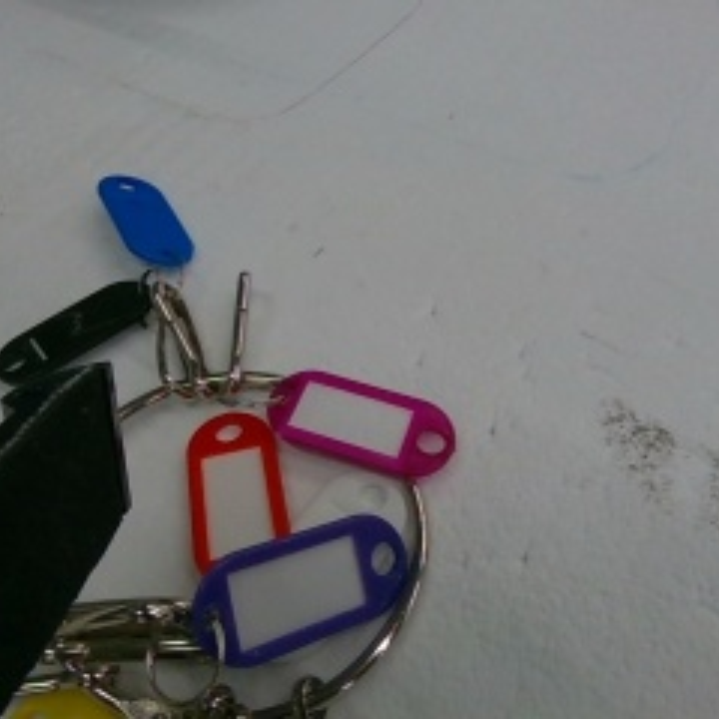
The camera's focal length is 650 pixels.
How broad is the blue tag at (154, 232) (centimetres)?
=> About 1.8 cm.
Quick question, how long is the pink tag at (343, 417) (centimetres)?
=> close to 4.8 cm
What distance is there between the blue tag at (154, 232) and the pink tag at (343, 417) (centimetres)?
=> About 8.9 cm, straight-line.
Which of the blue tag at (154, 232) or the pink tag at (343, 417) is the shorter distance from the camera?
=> The nearer one is the pink tag.
